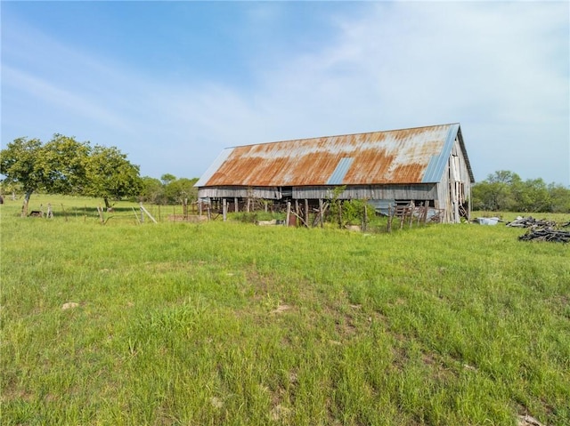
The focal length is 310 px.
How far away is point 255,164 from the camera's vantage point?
2828 cm

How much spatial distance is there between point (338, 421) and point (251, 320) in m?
2.21

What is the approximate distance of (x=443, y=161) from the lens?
19.9 metres

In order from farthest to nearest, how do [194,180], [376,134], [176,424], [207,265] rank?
[194,180] → [376,134] → [207,265] → [176,424]

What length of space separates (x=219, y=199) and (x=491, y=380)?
27.3 meters

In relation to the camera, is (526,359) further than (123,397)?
Yes

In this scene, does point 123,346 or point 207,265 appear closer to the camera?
point 123,346

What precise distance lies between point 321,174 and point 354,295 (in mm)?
18540

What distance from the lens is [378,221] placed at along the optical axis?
59.2 feet

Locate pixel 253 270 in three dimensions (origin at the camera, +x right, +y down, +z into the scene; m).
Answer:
(-0.77, 1.41, 7.64)

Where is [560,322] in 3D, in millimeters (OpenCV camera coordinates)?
(4066, 1616, 4637)

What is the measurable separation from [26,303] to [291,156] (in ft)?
76.8

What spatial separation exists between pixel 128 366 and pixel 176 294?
7.35 ft

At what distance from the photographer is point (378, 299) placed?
5473 mm

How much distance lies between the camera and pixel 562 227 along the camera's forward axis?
15.8 metres

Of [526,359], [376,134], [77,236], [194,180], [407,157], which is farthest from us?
[194,180]

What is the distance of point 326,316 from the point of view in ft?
16.1

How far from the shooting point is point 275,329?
4441mm

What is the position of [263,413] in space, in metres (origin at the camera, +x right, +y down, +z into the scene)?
(-0.20, 1.85, 2.88)

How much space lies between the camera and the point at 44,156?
22.2m

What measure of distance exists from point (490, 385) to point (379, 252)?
606 cm

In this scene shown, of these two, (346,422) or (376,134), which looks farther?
(376,134)

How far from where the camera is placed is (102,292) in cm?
602
